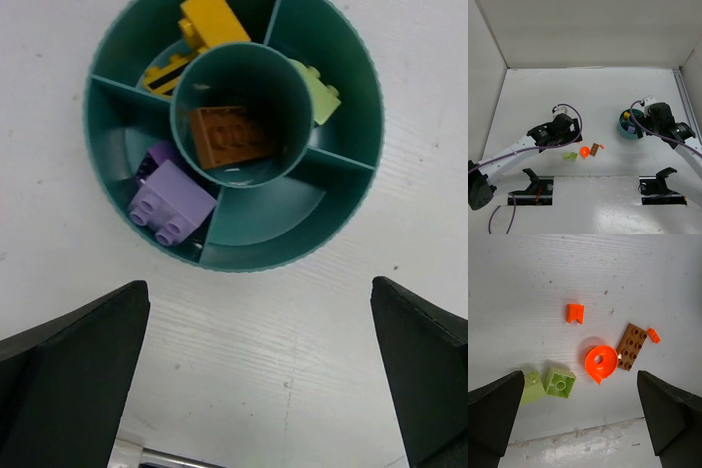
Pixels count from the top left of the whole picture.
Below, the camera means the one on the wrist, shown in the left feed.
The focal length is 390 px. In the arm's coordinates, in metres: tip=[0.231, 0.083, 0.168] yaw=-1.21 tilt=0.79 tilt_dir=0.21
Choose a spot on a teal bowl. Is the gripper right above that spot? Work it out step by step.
Teal bowl: pixel (252, 261)
Spot straight below the gripper: (248, 262)
Offset right in the picture ≈ 0.003 m
Offset up in the picture ≈ 0.000 m
Picture right, in the arm's axes = (cos(yaw), sin(yaw)) = (cos(-1.21), sin(-1.21)) = (0.353, -0.936)
Picture up, in the arm's axes = (-sin(yaw), cos(yaw)) = (0.936, 0.353)
Move = offset right × picture right + offset up × picture up = 0.003 × (0.353, -0.936) + 0.000 × (0.936, 0.353) = (0.001, -0.003) m
Goal = tip + move = (0.231, 0.083) + (0.001, -0.003) = (0.232, 0.080) m
Distance to move = √(0.001² + (-0.003)²) = 0.003 m
Lined up (within 0.02 m)? 0.003 < 0.02, so yes
